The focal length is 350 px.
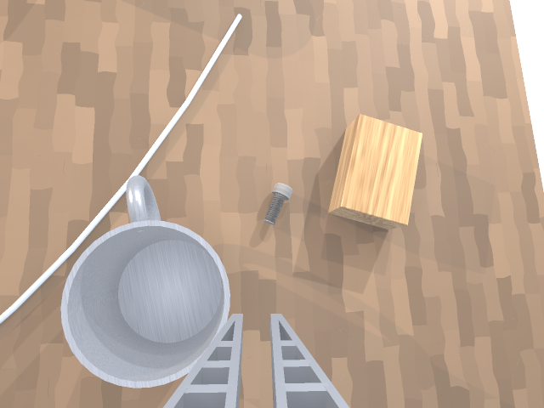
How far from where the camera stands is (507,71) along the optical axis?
14.36 inches

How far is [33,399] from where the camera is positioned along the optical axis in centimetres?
24.7

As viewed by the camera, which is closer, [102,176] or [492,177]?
[102,176]

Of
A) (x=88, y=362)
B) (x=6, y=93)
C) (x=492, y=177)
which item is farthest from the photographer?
(x=492, y=177)

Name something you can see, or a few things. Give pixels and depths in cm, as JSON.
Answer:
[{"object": "bolt", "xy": [277, 201], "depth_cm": 28.8}, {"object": "block", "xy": [376, 173], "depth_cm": 28.5}, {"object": "mug", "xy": [144, 297], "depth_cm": 26.7}]

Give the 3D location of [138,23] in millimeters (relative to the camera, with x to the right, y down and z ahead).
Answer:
(-119, -160, 311)

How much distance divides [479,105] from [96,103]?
360mm

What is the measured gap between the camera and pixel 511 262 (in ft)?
1.068

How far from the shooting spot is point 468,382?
0.299 m

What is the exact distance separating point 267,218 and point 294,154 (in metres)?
0.067

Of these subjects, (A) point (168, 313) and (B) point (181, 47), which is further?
(B) point (181, 47)

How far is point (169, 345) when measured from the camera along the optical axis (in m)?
0.255

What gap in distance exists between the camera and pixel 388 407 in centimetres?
28.5

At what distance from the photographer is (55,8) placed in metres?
0.301

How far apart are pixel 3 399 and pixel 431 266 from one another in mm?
346

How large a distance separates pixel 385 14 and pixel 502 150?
0.179m

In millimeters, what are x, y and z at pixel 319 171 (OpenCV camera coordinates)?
(42, -29, 312)

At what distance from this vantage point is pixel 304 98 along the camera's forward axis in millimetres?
323
